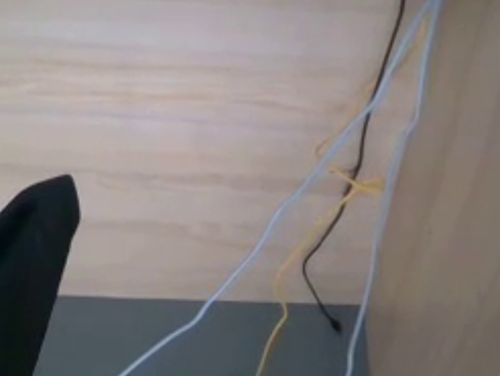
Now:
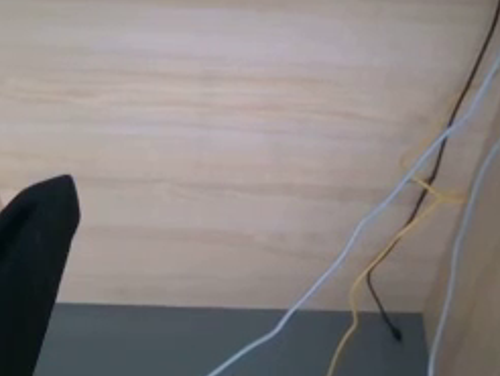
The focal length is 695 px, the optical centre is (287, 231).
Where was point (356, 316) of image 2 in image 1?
[286, 307]
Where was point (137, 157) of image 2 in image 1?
[61, 147]
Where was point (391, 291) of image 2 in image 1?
[329, 282]
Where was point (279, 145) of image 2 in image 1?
[201, 134]
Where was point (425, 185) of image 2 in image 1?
[342, 175]
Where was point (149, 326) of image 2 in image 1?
[88, 316]
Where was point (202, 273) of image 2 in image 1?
[139, 264]
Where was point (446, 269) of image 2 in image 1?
[379, 260]
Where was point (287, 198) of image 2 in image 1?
[215, 188]
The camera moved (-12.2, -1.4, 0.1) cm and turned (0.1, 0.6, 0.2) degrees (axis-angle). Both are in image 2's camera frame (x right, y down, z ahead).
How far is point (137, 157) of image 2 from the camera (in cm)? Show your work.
In image 1: (61, 147)
Lens distortion: small
Without the rotation = (61, 147) rotated by (-0.1, -0.6, -0.2) degrees = (53, 149)
Disparity in x = 53 - 137 = -84 px
Pixels from centre = 53 - 287 = -234 px
Depth = (focal length · move right - pixels from centre · move ahead) / disparity = (695 · (-12.2) - (-234) · 0.1) / (-84) = (-8479 - (-23.4)) / (-84) = -8455.6 / (-84) = 100.7 cm
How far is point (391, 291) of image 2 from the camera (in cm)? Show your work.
In image 1: (329, 282)
Lens distortion: small
Without the rotation = (329, 282) rotated by (-0.1, -0.6, -0.2) degrees = (322, 283)
Disparity in x = 322 - 391 = -69 px
Pixels from centre = 322 - 287 = 35 px
Depth = (focal length · move right - pixels from centre · move ahead) / disparity = (695 · (-12.2) - 35 · 0.1) / (-69) = (-8479 - 3.5) / (-69) = -8482.5 / (-69) = 122.9 cm
